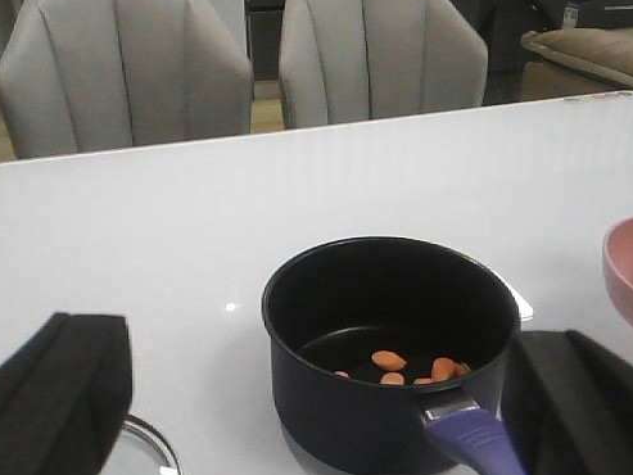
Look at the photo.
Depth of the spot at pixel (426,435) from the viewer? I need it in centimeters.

around 33.8 cm

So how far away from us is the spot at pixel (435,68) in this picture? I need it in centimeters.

around 132.8 cm

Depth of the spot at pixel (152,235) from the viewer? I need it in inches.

around 25.9 in

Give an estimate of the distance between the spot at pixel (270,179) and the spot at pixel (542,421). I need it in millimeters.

around 697 mm

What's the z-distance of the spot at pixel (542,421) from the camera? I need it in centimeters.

around 9.1 cm

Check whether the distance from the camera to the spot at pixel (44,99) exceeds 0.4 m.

yes

